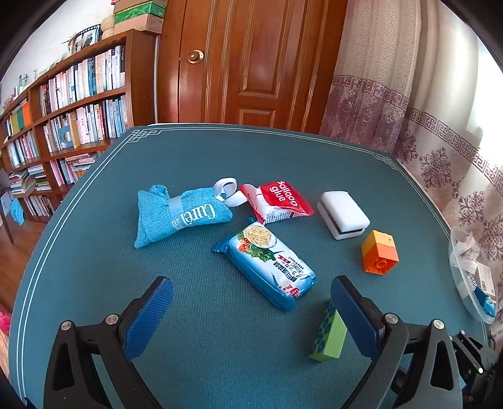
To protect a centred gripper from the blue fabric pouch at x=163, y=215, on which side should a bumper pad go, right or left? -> left
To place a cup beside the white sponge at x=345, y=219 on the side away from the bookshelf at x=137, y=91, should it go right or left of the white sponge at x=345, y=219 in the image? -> right
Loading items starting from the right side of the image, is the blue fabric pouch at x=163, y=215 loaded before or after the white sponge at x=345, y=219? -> after
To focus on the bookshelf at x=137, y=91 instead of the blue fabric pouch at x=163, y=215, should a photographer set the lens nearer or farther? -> farther
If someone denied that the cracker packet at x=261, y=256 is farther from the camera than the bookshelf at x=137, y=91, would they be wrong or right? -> right
